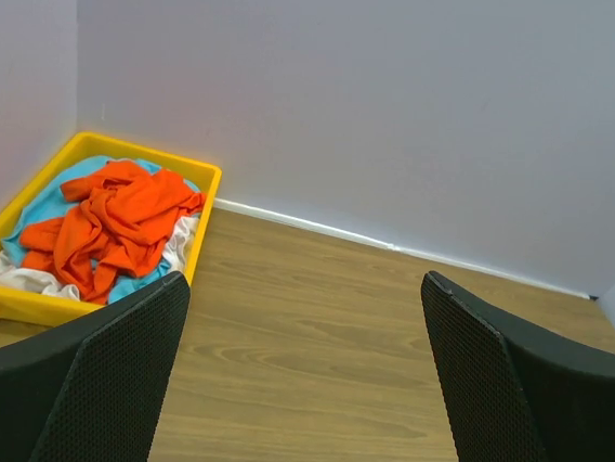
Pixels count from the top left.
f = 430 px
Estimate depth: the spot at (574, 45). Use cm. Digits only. 65.2
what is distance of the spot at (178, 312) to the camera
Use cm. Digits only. 14.2
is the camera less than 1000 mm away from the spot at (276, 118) yes
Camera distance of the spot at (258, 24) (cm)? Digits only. 63.4
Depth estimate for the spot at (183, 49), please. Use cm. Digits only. 65.8
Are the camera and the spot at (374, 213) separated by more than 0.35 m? yes
